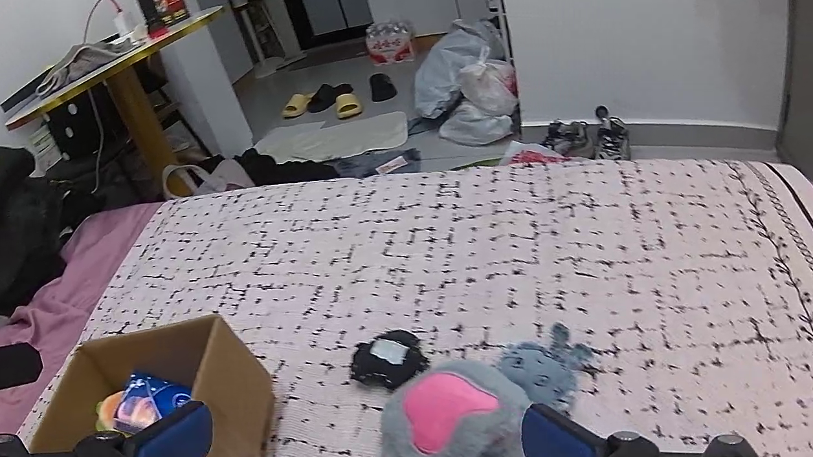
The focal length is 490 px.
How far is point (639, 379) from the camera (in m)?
0.31
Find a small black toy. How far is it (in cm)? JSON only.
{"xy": [389, 361], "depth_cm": 35.9}
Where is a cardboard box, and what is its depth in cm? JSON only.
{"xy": [173, 346], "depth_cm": 34.6}
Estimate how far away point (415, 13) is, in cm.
230.1
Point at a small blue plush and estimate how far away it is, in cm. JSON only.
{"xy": [544, 372], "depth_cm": 31.9}
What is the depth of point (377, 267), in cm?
47.9
